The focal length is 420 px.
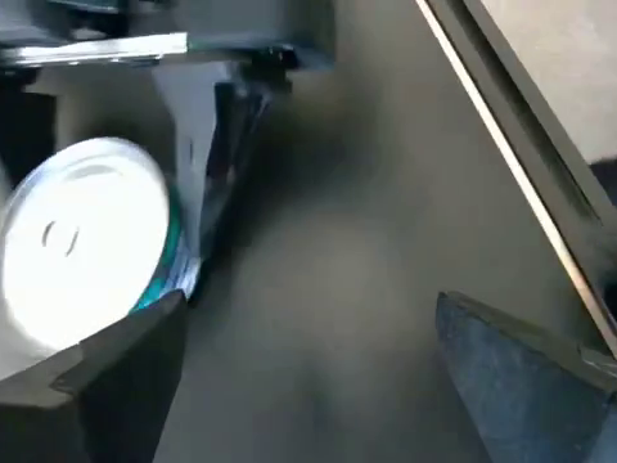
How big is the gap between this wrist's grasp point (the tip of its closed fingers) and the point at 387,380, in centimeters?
5.6

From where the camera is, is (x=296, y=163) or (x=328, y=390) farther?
(x=296, y=163)

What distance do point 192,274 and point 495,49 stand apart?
15.4 cm

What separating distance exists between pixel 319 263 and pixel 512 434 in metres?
0.10

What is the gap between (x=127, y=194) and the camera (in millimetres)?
148

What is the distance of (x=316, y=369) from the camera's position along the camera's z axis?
6.04 inches

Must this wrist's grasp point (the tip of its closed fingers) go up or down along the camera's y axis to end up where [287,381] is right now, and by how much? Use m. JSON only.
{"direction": "down", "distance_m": 0.036}

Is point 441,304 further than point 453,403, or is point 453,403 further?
point 453,403

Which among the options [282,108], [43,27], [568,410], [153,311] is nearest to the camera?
[568,410]

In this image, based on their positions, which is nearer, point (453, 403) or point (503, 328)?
point (503, 328)

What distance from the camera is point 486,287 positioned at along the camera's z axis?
0.15m

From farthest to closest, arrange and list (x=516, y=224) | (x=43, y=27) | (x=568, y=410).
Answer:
(x=516, y=224)
(x=43, y=27)
(x=568, y=410)

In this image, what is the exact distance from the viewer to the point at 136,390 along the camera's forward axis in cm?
7.3

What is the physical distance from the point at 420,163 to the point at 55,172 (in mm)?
146

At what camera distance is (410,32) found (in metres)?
0.19

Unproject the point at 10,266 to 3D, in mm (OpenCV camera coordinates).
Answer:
(-114, 14, 150)

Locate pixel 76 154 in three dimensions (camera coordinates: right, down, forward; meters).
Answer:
(-0.093, -0.031, 0.159)

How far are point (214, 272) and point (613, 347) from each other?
142 millimetres

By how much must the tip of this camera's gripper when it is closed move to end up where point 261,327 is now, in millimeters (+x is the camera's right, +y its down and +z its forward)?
(-20, 17, 53)

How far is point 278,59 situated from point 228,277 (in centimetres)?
8.7

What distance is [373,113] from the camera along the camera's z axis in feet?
0.60

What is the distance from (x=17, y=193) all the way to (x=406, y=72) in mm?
172

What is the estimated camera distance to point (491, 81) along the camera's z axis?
17.5cm

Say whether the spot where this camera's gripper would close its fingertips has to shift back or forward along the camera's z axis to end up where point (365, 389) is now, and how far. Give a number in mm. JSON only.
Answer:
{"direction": "forward", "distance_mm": 38}

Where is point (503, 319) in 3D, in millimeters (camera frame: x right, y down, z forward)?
(41, 18, 90)

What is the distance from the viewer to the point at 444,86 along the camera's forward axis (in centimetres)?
18.0

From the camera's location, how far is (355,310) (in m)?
0.16
